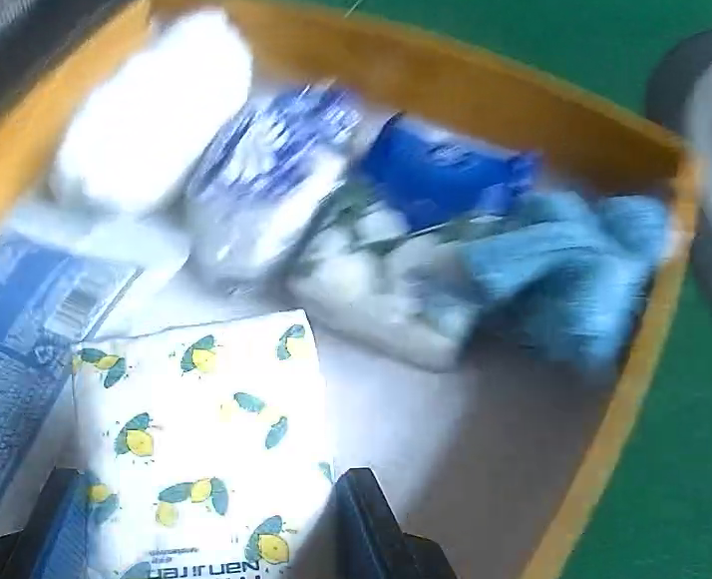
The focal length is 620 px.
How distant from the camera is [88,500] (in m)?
0.103

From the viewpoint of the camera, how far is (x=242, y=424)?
0.113 m

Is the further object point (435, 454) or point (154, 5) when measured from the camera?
point (154, 5)

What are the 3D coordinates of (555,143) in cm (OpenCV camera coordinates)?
(6.2, -4.4, 17.8)

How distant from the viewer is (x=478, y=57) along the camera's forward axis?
17.8 centimetres

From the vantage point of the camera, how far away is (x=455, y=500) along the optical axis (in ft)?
0.483

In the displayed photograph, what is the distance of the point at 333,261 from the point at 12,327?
9.5 cm

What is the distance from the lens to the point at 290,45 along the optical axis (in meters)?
0.206

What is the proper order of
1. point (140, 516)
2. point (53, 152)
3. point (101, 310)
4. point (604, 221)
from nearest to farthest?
point (140, 516) < point (604, 221) < point (101, 310) < point (53, 152)

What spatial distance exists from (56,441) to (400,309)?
0.093 metres

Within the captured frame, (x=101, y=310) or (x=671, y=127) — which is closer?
(x=101, y=310)

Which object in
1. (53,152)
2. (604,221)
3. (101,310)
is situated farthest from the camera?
(53,152)

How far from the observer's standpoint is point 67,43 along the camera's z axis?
27.0cm

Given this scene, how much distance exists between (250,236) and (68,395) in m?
0.067

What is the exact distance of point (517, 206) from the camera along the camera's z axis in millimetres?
159

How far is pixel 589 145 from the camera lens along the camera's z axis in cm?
17.1

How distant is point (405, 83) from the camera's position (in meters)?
0.195

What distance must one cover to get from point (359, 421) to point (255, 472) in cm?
5.2

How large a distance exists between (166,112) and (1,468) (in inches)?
4.57

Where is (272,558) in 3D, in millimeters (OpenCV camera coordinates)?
(-14, 49, 104)

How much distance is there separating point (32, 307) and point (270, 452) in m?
0.099

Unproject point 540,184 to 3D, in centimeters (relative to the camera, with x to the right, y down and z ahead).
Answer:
(5.9, -3.3, 18.5)
